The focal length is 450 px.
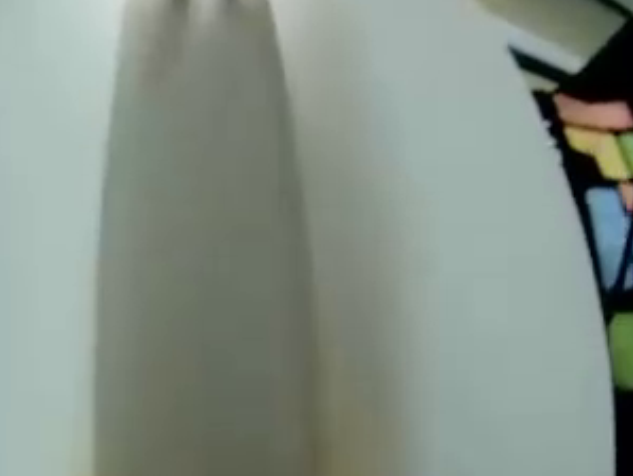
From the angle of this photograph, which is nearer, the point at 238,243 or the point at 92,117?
the point at 238,243

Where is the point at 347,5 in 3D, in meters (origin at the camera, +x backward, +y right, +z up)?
(-0.209, 0.022, 0.120)

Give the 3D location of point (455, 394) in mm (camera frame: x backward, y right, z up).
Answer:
(-137, 48, -49)

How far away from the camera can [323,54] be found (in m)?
0.19

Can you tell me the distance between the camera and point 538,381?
14.7cm

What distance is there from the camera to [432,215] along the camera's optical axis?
163 mm

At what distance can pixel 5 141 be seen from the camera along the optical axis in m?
0.14

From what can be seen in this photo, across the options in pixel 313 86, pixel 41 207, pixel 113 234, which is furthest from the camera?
pixel 313 86

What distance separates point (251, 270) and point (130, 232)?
1.28 inches

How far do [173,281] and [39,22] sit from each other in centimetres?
16.9

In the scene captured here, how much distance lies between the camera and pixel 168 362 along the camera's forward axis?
0.305 feet

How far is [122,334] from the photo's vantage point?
9.6 centimetres

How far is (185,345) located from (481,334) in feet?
0.34

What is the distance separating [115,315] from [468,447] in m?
0.12

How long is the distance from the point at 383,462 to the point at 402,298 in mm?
53

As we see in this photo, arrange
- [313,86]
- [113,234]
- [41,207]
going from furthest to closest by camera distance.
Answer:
[313,86] > [41,207] > [113,234]

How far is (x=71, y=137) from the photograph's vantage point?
0.14m

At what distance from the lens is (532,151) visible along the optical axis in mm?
194

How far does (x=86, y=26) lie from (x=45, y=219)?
10.5cm

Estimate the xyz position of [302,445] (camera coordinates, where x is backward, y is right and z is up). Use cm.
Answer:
(-9.6, -0.2, -4.8)

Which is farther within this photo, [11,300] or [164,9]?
[164,9]

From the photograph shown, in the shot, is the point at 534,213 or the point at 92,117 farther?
the point at 534,213

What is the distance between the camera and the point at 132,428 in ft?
0.28
